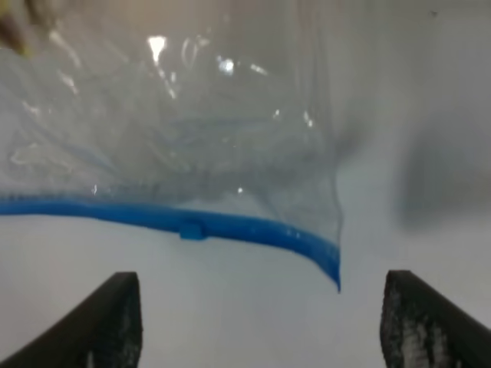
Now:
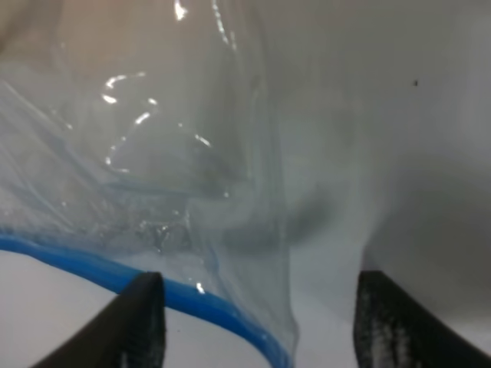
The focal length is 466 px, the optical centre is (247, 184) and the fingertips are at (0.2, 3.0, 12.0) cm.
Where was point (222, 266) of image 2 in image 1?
[272, 192]
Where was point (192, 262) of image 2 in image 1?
[245, 196]
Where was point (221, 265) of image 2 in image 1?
[271, 191]
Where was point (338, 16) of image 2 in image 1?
out of view
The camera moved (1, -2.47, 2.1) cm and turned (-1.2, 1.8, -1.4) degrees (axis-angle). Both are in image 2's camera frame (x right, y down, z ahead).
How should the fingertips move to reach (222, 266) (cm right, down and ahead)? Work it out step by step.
Same point in image 1: (272, 192)
Lens distortion: small
With the camera's turn undone = (272, 192) rotated by (1.2, -1.8, 1.4) degrees = (257, 183)
Parallax in y = 183 - 266 = -83 px
Pixels from centre = 183 - 184 = -1 px
Depth = (focal length · move down - pixels from centre · move ahead) / parallax = (466 · (-2.47) - (-1) · 2.1) / (-83) = (-1151.02 - (-2.1)) / (-83) = -1148.92 / (-83) = 13.8 cm
Right of the camera = (x - centre x) · depth / focal length = (222 - 247) · 13.8 / 466 = -0.7 cm
Down from the camera = (y - centre y) · depth / focal length = (266 - 184) · 13.8 / 466 = 2.4 cm
From the fingertips = (right, down, depth) - fingertips = (-0.7, 2.4, 13.8) - (0.2, 3.0, 12.0) = (-0.9, -0.6, 1.8) cm
Between the fingers? no
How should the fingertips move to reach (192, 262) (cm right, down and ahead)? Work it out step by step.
Same point in image 1: (245, 196)
Lens distortion: small
With the camera's turn undone = (245, 196) rotated by (1.2, -1.8, 1.4) degrees = (230, 186)
Parallax in y = 186 - 262 = -76 px
Pixels from centre = 186 - 184 = 2 px
Depth = (focal length · move down - pixels from centre · move ahead) / parallax = (466 · (-2.47) - 2 · 2.1) / (-76) = (-1151.02 - 4.2) / (-76) = -1155.22 / (-76) = 15.2 cm
Right of the camera = (x - centre x) · depth / focal length = (192 - 247) · 15.2 / 466 = -1.8 cm
Down from the camera = (y - centre y) · depth / focal length = (262 - 184) · 15.2 / 466 = 2.5 cm
From the fingertips = (right, down, depth) - fingertips = (-1.8, 2.5, 15.2) - (0.2, 3.0, 12.0) = (-2.0, -0.5, 3.2) cm
Between the fingers? no
